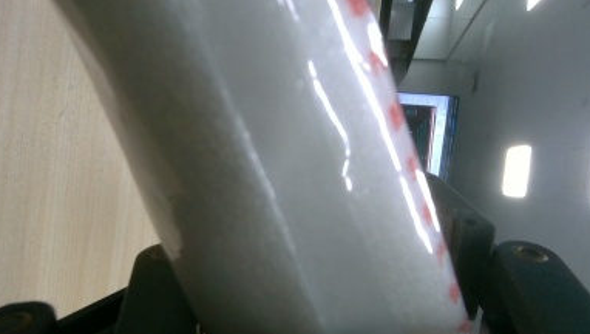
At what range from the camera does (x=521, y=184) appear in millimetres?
2752

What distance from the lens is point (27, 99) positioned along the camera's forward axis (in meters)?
0.168

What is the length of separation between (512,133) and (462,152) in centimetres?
56.6

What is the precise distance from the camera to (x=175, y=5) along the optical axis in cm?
4.5

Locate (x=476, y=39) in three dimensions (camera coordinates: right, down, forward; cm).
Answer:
(176.7, -124.0, 326.7)

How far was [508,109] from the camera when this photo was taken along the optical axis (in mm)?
2905

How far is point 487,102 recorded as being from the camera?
3189 millimetres

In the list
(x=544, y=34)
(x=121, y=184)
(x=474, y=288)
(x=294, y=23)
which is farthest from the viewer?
(x=544, y=34)

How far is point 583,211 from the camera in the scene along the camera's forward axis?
2.207 metres

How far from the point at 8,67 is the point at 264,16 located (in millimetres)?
173

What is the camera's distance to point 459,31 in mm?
3337

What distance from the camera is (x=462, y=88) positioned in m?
3.469

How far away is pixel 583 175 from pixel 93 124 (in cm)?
285.2

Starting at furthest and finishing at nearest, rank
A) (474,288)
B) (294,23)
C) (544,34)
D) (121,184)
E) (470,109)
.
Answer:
(470,109)
(544,34)
(121,184)
(474,288)
(294,23)

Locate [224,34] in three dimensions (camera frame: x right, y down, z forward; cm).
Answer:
(-1.0, -1.8, 4.7)

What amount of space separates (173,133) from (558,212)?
3.042m

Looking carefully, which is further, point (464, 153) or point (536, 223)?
point (464, 153)

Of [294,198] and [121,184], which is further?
[121,184]

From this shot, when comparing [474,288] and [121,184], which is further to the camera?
[121,184]

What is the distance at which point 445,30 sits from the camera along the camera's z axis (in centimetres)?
334.7

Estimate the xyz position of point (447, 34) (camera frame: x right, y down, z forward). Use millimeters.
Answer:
(1524, -1322, 3365)

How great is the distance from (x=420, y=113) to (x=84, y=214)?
3.340 metres

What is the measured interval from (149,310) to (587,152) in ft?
9.403
